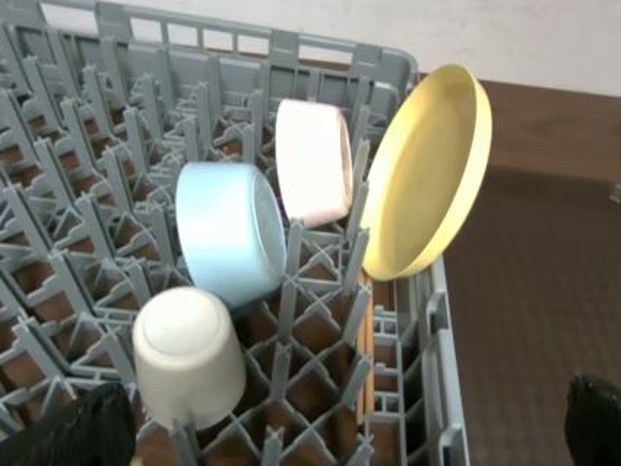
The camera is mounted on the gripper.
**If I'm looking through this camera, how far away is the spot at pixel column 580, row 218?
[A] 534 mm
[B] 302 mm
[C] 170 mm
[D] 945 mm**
[A] 534 mm

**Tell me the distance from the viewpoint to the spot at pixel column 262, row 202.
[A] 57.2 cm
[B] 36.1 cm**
[B] 36.1 cm

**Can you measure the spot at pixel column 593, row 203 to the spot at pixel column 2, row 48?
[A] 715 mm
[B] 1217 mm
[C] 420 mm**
[A] 715 mm

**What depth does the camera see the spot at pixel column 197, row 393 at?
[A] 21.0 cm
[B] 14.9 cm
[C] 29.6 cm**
[C] 29.6 cm

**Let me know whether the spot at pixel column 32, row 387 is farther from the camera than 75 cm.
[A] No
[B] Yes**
[A] No

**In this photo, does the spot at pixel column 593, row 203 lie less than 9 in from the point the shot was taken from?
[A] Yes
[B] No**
[B] No

